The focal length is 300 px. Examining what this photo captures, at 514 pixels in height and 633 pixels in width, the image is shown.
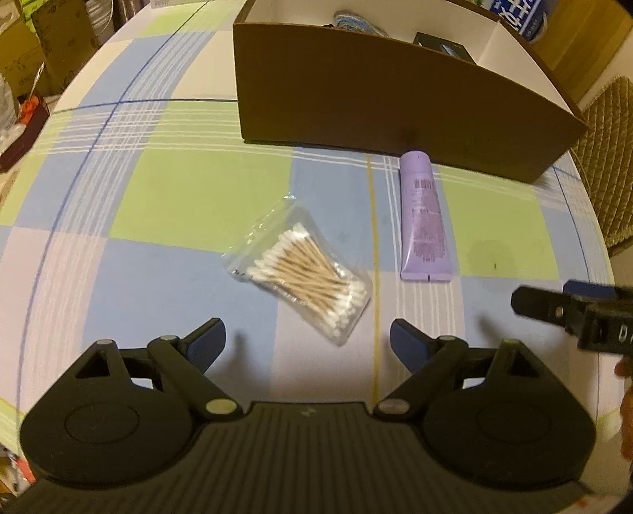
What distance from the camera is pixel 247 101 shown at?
0.674 ft

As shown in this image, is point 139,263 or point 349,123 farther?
point 349,123

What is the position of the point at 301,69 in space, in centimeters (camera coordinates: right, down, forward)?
(-0.6, -12.6, 17.8)

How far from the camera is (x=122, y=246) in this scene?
200 millimetres

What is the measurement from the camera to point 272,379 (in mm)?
177

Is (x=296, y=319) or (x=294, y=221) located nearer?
(x=296, y=319)

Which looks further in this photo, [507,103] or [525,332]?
[525,332]

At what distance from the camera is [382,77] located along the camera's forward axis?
18.0cm

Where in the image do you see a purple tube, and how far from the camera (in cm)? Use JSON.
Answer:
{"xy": [423, 218], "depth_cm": 21.7}

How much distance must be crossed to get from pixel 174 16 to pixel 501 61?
0.533m

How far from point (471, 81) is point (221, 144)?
217 millimetres

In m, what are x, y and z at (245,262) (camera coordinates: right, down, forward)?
(-0.045, 0.008, 0.205)

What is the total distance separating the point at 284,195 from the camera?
0.233 meters

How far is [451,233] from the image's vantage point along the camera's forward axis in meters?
0.237

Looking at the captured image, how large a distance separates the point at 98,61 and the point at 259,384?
0.492 m

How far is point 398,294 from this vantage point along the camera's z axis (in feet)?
0.689

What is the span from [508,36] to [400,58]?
0.298m

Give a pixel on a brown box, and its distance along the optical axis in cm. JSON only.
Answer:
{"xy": [388, 115], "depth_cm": 21.5}

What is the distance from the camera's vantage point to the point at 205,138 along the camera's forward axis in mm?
249
